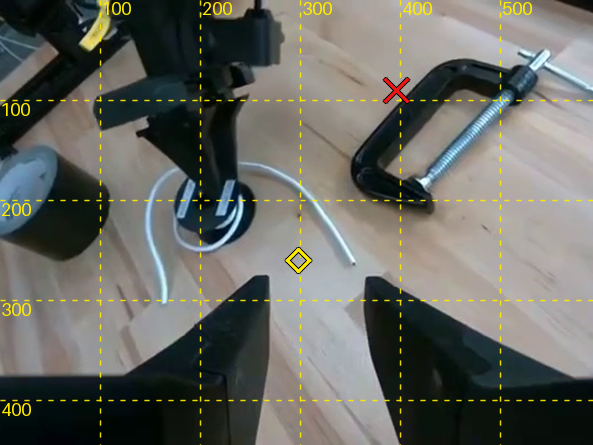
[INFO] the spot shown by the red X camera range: 37.3 cm
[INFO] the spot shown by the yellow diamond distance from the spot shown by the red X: 18.2 cm
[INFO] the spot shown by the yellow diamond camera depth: 33.3 cm
